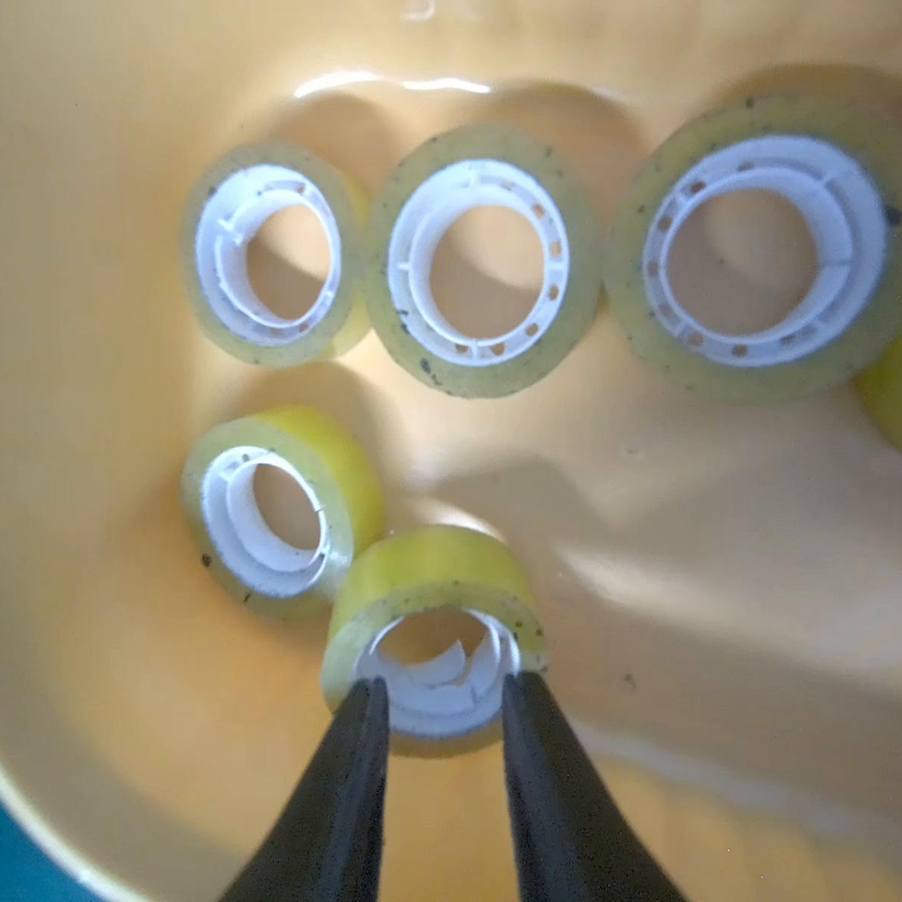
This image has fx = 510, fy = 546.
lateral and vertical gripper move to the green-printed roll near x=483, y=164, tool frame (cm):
right 1 and up 9
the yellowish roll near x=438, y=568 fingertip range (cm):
3
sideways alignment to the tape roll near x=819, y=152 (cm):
right 6
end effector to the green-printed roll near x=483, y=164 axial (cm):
4
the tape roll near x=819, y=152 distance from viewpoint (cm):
8
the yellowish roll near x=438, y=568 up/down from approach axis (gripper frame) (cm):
up 3
